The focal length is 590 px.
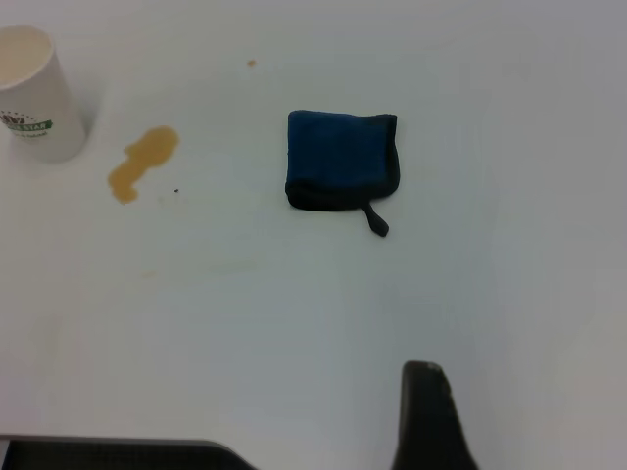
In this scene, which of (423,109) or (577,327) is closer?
(577,327)

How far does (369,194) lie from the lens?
572 mm

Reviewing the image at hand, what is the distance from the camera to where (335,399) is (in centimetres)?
47.5

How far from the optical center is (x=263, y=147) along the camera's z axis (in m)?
0.620

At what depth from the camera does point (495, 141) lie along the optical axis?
1.998ft

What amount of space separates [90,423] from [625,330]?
44.0 cm

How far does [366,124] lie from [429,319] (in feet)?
0.712

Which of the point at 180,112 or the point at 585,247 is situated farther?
the point at 180,112

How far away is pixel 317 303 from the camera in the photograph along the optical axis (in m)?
0.521

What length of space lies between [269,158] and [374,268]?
16.6cm

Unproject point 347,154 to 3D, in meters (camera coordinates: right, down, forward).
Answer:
(0.039, -0.085, 0.589)

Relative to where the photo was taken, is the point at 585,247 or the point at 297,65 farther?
the point at 297,65

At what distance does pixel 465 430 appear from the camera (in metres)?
0.458

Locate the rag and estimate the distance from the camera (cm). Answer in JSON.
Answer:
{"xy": [340, 159], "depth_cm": 58.7}

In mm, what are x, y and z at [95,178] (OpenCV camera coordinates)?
(-216, -63, 610)

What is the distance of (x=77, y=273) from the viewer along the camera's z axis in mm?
552

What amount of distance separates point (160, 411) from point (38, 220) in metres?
0.238

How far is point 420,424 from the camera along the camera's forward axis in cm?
9.9
